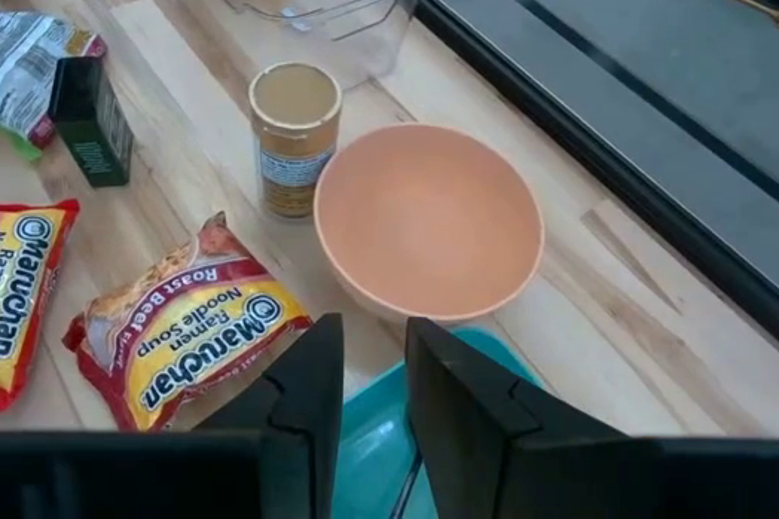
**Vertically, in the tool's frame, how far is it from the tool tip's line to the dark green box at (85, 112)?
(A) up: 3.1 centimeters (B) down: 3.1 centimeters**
A

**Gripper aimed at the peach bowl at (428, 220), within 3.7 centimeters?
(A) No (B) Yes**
A

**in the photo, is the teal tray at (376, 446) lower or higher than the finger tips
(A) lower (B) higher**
A

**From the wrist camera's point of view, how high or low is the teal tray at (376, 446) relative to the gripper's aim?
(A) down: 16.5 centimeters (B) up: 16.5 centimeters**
A

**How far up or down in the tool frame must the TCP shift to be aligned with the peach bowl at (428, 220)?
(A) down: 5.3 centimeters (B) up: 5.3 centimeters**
A

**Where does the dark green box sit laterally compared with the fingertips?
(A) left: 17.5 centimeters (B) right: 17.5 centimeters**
A

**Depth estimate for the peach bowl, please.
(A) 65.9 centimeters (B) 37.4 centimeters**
B

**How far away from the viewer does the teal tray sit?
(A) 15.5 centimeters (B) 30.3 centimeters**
B

